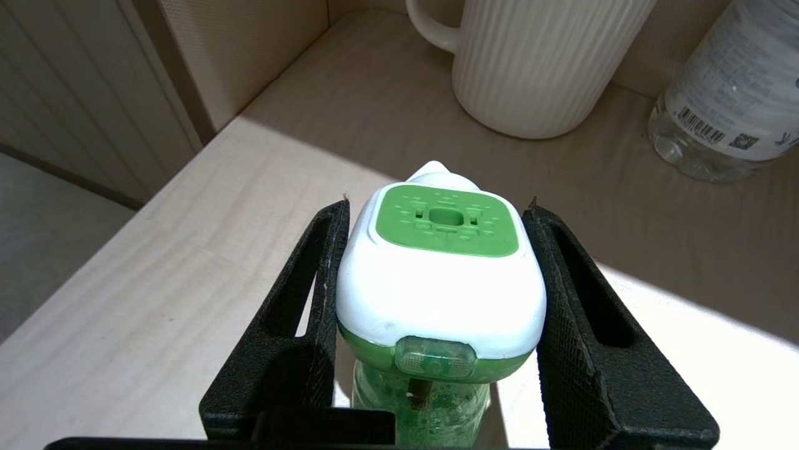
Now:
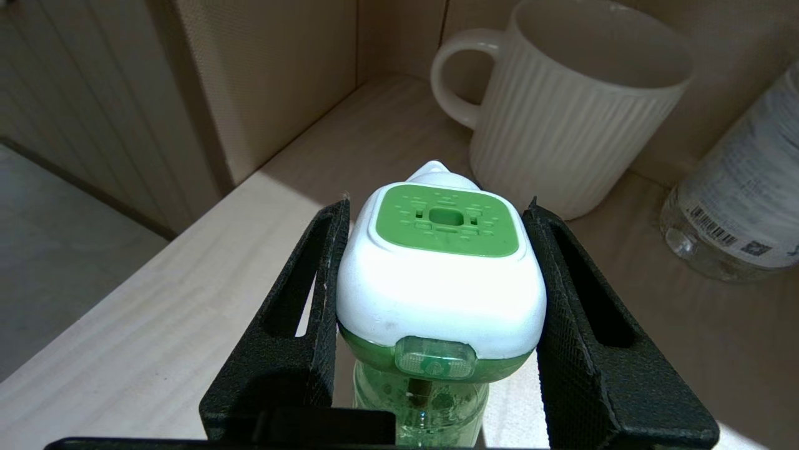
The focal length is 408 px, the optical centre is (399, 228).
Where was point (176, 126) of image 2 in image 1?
[150, 99]
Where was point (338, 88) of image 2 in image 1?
[311, 26]
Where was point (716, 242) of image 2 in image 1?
[705, 140]
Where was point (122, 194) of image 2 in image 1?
[106, 180]
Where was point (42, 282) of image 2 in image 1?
[39, 275]
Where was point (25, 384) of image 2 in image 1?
[33, 336]
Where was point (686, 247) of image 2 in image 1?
[676, 153]
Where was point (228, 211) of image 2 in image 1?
[212, 157]
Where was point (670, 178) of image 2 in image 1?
[656, 88]
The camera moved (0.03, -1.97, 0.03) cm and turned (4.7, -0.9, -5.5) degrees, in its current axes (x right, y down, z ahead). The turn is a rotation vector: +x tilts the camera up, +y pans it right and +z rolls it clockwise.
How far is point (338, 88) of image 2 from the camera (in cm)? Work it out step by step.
Match in image 1: (311, 26)
Lens distortion: small
Without the rotation = (311, 26) rotated by (-4.7, 0.9, 5.5) degrees = (338, 60)
Shift in y = 60 - 88 = -28 px
Pixels from centre = 60 - 228 = -168 px
Depth = (focal length * move down - pixels from centre * move ahead) / shift = (408 * (-1.97) - (-168) * 0.03) / (-28) = (-803.76 - (-5.04)) / (-28) = -798.72 / (-28) = 28.5 cm
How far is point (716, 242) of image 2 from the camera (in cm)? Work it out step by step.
Match in image 1: (705, 140)
Lens distortion: small
Without the rotation = (705, 140) rotated by (-4.7, 0.9, 5.5) degrees = (717, 203)
Shift in y = 203 - 242 = -39 px
Pixels from centre = 203 - 228 = -25 px
Depth = (focal length * move down - pixels from centre * move ahead) / shift = (408 * (-1.97) - (-25) * 0.03) / (-39) = (-803.76 - (-0.75)) / (-39) = -803.01 / (-39) = 20.6 cm
